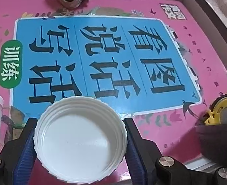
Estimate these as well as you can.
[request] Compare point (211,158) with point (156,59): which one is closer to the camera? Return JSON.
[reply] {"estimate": "point (211,158)"}
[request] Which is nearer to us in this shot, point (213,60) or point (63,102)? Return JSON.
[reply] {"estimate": "point (63,102)"}
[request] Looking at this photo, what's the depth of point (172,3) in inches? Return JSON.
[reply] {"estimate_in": 10.3}
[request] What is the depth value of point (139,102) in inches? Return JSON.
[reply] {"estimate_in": 6.5}
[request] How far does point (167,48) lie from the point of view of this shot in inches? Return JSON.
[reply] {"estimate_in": 8.2}
